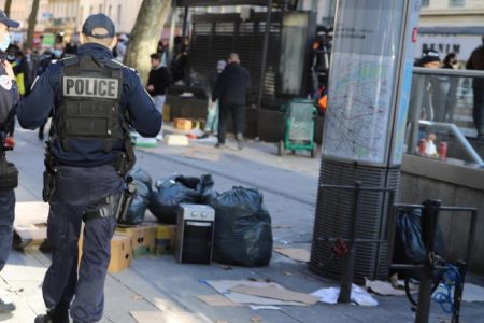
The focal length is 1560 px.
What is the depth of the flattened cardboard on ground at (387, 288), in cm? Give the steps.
Endpoints: (365, 286), (404, 291)
True size ≈ 31.3 cm
Size in the image = sqrt((404 - 365)^2 + (291 - 286)^2) = 39 px
Depth = focal length * true size / size in the image = 1560 * 31.3 / 39 = 1252.0 cm
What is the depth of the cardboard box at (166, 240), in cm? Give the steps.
Endpoints: (165, 224), (163, 254)
True size ≈ 25.8 cm
Size in the image = sqrt((165 - 163)^2 + (254 - 224)^2) = 30 px
Depth = focal length * true size / size in the image = 1560 * 25.8 / 30 = 1341.6 cm
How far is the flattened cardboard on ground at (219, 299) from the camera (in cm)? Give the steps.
Endpoints: (196, 296), (241, 304)
True size ≈ 32.0 cm
Size in the image = sqrt((241 - 196)^2 + (304 - 296)^2) = 46 px
Depth = focal length * true size / size in the image = 1560 * 32.0 / 46 = 1085.2 cm
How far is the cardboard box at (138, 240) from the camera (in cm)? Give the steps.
Endpoints: (116, 230), (156, 230)
True size ≈ 32.9 cm
Size in the image = 156 - 116 = 40 px
Depth = focal length * true size / size in the image = 1560 * 32.9 / 40 = 1283.1 cm
